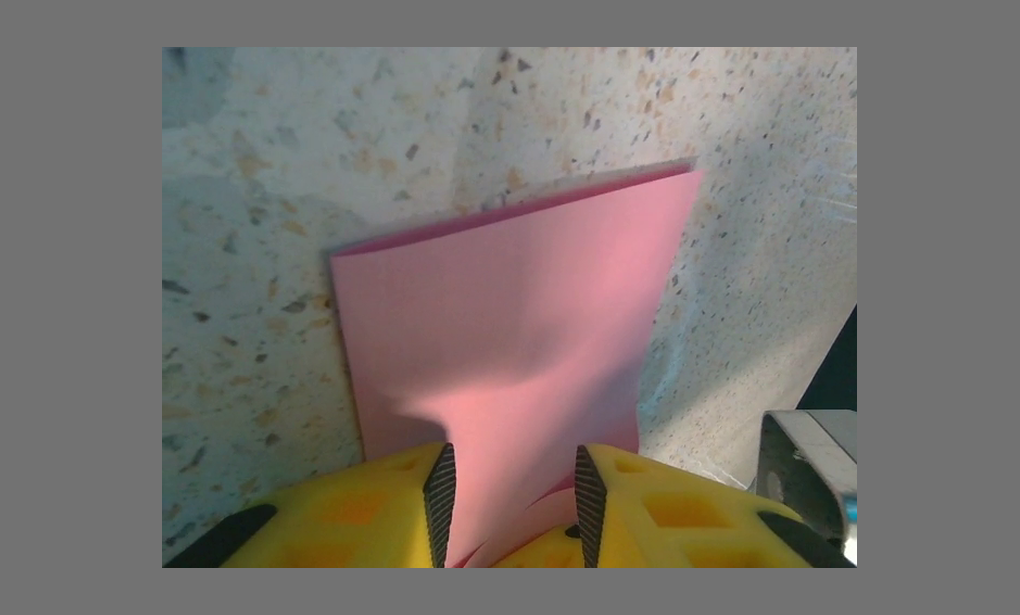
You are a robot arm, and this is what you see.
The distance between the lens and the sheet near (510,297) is 86 millimeters.
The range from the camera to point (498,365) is 93 millimeters.
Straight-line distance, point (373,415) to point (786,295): 250 millimeters.
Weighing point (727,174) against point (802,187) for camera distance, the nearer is point (727,174).
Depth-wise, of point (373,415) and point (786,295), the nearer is point (373,415).
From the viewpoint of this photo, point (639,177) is 97 millimeters away.
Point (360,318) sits 65 millimeters from the camera.
